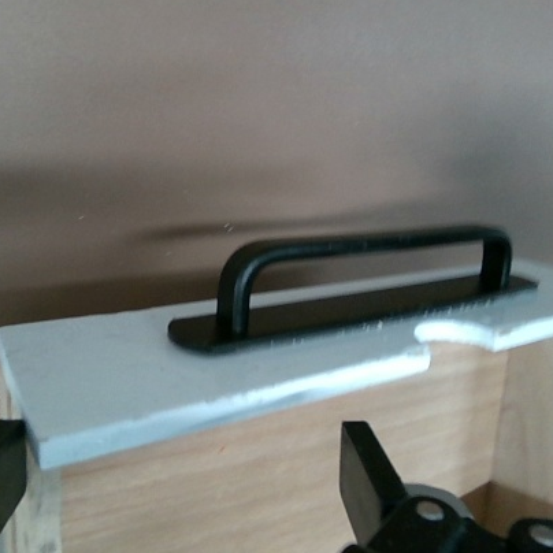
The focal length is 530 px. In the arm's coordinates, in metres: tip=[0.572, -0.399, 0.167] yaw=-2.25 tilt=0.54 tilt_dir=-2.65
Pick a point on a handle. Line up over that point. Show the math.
Handle: at (252, 258)
Spot straight below the gripper: (185, 431)
Error right in the picture: about 0.049 m
Error up in the picture: about 0.036 m
Picture right, in the arm's axes = (cos(yaw), sin(yaw)) = (cos(-2.25), sin(-2.25)) = (-0.628, -0.778)
Picture up, in the arm's axes = (-sin(yaw), cos(yaw)) = (0.778, -0.628)
Move = error right * picture right + error up * picture up = 0.049 * (-0.628, -0.778) + 0.036 * (0.778, -0.628) = (-0.003, -0.061) m
Goal = tip + move = (0.572, -0.399) + (-0.003, -0.061) = (0.569, -0.460) m
Length of the move = sqrt((-0.003)^2 + (-0.061)^2) = 0.061 m
Already lined up (within 0.02 m)? 0.061 >= 0.02, so no
